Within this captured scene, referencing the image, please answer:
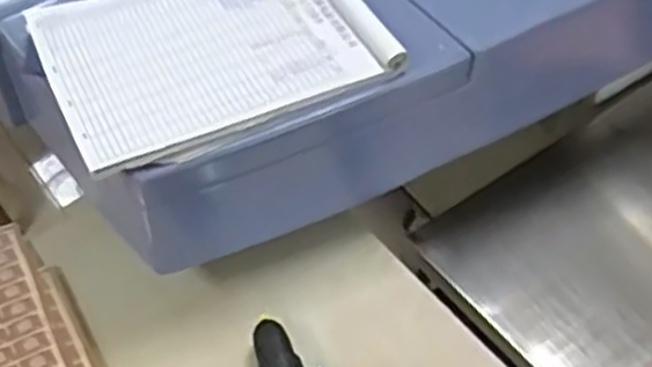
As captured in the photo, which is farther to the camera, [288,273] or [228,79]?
[288,273]

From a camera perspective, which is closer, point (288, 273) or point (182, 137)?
point (182, 137)

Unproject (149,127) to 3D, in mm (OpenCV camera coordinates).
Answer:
(-156, -49, 736)

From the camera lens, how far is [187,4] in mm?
831

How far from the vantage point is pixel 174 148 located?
72.4 cm

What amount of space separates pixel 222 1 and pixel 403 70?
0.19 m

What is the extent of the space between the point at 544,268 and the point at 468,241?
9.0cm

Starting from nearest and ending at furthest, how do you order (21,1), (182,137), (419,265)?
(182,137) → (21,1) → (419,265)

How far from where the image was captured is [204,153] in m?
0.74

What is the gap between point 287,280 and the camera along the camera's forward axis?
898mm

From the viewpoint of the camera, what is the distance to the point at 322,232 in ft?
3.11

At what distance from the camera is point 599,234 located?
105.5 centimetres

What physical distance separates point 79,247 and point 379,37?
0.42 metres

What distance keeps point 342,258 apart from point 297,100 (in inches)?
8.84

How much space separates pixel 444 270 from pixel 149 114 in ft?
1.36

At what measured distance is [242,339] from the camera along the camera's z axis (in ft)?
2.80

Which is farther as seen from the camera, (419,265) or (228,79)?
(419,265)

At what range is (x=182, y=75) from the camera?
782 mm

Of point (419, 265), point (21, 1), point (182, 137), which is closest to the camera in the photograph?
point (182, 137)

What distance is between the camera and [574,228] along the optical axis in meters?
1.08

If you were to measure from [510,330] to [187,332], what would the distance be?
0.36 meters

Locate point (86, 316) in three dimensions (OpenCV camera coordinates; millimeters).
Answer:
(-254, 141, 865)

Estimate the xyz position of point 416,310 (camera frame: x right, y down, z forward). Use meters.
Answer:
(0.090, 0.130, 0.871)
